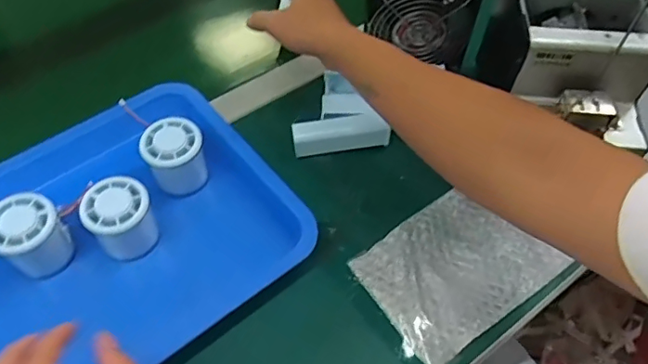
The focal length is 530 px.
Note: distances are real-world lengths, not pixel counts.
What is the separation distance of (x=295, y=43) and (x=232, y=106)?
18.8cm

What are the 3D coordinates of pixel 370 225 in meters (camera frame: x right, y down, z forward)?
(0.047, 0.043, 0.531)

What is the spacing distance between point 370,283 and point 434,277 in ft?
0.194

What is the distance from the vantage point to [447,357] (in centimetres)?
45.5

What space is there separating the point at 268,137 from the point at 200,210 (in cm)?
11.0

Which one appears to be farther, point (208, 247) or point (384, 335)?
point (208, 247)

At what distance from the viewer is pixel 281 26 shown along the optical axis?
0.530 m

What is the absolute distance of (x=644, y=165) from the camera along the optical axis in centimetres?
35.7

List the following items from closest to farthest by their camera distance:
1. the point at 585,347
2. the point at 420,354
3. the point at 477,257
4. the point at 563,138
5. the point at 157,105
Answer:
1. the point at 563,138
2. the point at 420,354
3. the point at 477,257
4. the point at 157,105
5. the point at 585,347

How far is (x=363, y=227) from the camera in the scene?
0.529 meters

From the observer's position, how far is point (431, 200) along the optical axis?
0.541 meters

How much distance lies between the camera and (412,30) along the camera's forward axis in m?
0.597

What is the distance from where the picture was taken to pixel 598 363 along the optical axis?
113.7 cm

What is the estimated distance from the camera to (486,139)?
42.4cm

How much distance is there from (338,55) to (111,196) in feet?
0.790

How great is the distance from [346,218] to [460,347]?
16.1cm

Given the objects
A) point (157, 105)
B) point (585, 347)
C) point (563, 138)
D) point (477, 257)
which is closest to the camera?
point (563, 138)

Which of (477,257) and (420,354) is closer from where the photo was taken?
(420,354)

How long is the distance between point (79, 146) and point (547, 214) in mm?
436

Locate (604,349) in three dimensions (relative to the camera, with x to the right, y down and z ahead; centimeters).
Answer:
(60.2, 35.9, 114.6)

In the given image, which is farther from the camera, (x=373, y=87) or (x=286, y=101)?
(x=286, y=101)

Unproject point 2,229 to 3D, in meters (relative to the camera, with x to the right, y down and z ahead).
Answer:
(-0.269, 0.040, 0.448)

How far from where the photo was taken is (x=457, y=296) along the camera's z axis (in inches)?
18.99
